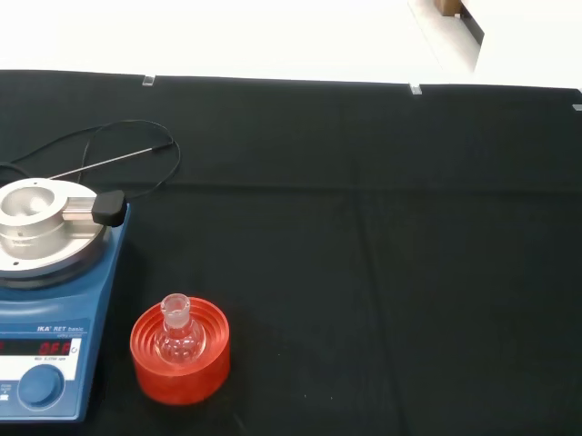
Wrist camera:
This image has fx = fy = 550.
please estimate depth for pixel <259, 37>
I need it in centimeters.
Around 173.1 cm
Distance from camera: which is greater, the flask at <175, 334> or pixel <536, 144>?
Pixel <536, 144>
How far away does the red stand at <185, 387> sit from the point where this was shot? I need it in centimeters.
Around 52.3 cm
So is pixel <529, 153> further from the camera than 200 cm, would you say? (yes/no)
No
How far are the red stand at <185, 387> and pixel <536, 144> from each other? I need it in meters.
Around 0.712 m
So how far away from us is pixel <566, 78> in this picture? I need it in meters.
Around 1.433 m
